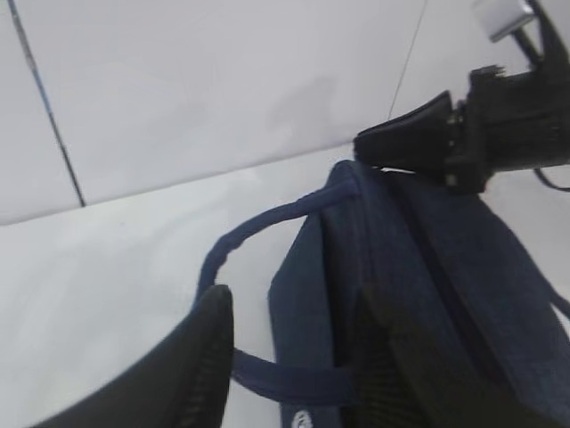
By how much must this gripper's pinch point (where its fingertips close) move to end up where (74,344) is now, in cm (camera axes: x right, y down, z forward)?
(-16.4, 7.9, 21.9)

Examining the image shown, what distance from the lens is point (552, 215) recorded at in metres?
0.520

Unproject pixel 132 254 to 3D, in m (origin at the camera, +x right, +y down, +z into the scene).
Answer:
(-0.140, 0.050, 0.401)

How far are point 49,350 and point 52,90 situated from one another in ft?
0.688

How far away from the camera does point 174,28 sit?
1.227ft

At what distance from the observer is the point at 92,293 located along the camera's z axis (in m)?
0.370

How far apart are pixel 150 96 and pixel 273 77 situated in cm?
12.9

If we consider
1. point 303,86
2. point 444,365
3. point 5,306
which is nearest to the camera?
point 444,365

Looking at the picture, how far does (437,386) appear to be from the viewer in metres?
0.072

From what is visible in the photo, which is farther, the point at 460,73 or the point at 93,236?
the point at 460,73

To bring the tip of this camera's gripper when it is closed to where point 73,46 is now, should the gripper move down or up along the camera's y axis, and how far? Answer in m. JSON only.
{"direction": "up", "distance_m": 0.153}

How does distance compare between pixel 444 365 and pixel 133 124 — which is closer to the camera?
pixel 444 365

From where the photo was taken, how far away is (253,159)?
0.540 metres

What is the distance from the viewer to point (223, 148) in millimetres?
505

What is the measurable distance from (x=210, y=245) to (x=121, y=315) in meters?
0.101

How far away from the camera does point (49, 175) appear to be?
428 mm

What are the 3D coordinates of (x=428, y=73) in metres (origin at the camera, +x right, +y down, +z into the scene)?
(0.186, -0.163, 0.572)

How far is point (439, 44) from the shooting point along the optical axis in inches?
21.17

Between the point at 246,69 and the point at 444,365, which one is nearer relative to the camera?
the point at 444,365

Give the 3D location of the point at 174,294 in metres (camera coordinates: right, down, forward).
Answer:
(-0.096, 0.082, 0.379)

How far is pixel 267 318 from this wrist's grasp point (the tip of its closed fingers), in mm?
266

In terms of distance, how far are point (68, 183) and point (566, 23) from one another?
640 mm

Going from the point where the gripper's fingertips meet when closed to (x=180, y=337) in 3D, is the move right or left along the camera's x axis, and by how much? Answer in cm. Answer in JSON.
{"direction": "left", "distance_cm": 2.3}

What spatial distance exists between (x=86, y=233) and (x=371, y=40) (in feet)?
1.172

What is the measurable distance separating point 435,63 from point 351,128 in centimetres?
13.2

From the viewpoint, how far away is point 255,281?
1.316 feet

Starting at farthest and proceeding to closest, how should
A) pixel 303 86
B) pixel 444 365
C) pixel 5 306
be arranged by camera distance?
pixel 303 86 → pixel 5 306 → pixel 444 365
